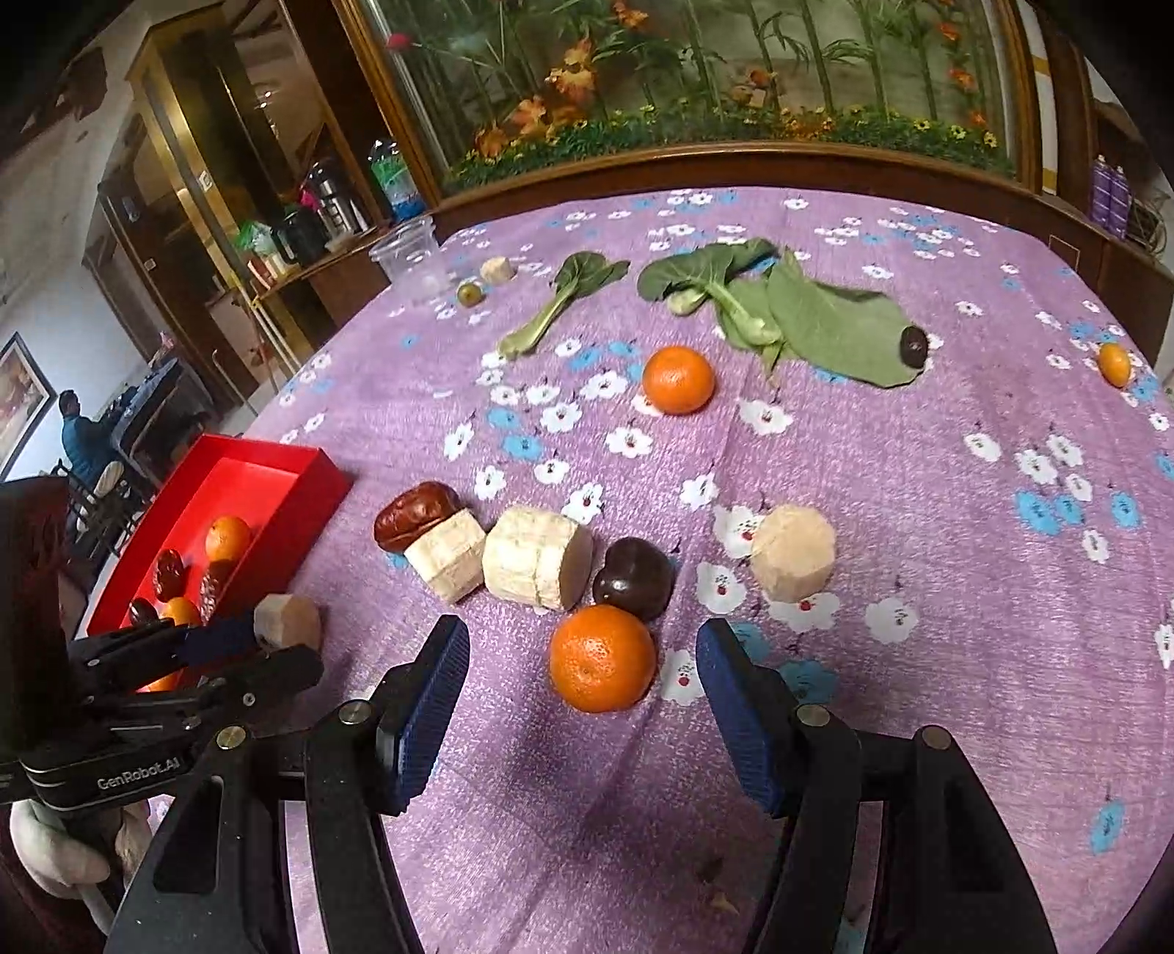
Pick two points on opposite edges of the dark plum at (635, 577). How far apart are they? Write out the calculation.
Physical size: about 2.5 cm
Edges: (603, 564), (673, 593)
Apparent size = sqrt((673 - 603)^2 + (593 - 564)^2) = 76 px
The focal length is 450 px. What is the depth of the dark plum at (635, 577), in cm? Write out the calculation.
Depth = focal length * physical size / apparent size = 450 * 2.5 / 76 = 14.8 cm
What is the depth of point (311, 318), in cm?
176.7
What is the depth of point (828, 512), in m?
0.16
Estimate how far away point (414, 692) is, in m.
0.08
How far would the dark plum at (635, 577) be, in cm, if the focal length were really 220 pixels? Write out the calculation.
Depth = focal length * physical size / apparent size = 220 * 2.5 / 76 = 7.2 cm
